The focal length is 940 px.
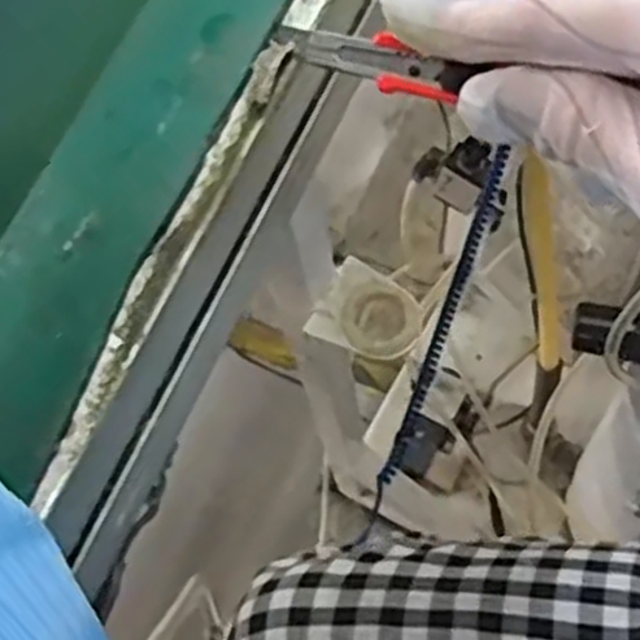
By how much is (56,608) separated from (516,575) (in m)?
0.256

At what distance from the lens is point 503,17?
235 mm

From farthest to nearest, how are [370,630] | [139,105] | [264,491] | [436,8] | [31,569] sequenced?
[264,491] → [370,630] → [139,105] → [436,8] → [31,569]

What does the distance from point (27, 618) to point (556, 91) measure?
176mm

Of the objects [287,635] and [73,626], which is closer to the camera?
[73,626]

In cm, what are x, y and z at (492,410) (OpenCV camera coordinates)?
(16.7, 8.7, 90.4)

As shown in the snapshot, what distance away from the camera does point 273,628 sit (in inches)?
16.81

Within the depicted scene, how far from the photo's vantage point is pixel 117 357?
0.253 meters

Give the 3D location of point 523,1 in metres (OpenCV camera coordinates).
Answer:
(0.051, -0.080, 0.230)

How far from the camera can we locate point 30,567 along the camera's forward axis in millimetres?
219

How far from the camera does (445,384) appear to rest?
932 millimetres

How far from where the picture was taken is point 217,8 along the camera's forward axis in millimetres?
287

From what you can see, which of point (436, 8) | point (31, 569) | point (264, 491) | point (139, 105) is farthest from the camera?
point (264, 491)

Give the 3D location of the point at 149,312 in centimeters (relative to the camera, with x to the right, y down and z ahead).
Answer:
(-4.5, -0.2, 25.7)

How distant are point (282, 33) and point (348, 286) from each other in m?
0.221

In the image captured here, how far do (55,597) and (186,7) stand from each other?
0.569 feet

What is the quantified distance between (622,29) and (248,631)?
1.050ft

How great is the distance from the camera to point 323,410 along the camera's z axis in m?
0.827

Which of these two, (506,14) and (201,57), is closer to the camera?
(506,14)

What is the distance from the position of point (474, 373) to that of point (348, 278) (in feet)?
1.632

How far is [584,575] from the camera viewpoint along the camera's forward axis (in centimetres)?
41.6

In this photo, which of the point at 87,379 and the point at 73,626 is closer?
the point at 73,626

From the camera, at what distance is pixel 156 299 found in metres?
0.258
